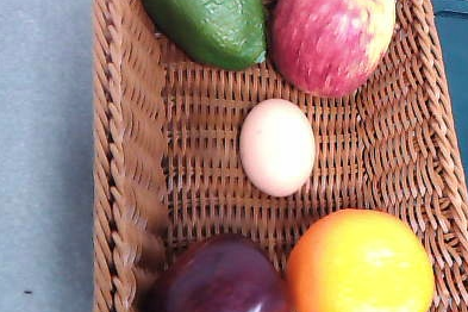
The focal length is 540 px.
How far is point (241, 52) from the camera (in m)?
0.313
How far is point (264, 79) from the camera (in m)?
0.351
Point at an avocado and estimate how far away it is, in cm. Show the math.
Position in the image: (203, 5)
Edges: (147, 9), (264, 9)
Apparent span = 264 - 147 = 117 px
Actual span ~ 6.8 cm
Depth = focal length * actual span / apparent span = 540 * 6.8 / 117 = 31.4 cm
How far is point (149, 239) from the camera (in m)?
0.280
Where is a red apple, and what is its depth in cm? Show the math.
Position in the image: (331, 24)
Edges: (277, 1), (384, 54)
Apparent span = sqrt((384 - 277)**2 + (54 - 1)**2) = 119 px
Actual span ~ 6.8 cm
Depth = focal length * actual span / apparent span = 540 * 6.8 / 119 = 30.9 cm
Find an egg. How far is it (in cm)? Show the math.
Position in the image: (278, 148)
Edges: (278, 99), (278, 197)
Apparent span = 197 - 99 = 98 px
Actual span ~ 5.7 cm
Depth = focal length * actual span / apparent span = 540 * 5.7 / 98 = 31.4 cm
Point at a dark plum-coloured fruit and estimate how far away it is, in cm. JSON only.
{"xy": [217, 304], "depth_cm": 24.1}
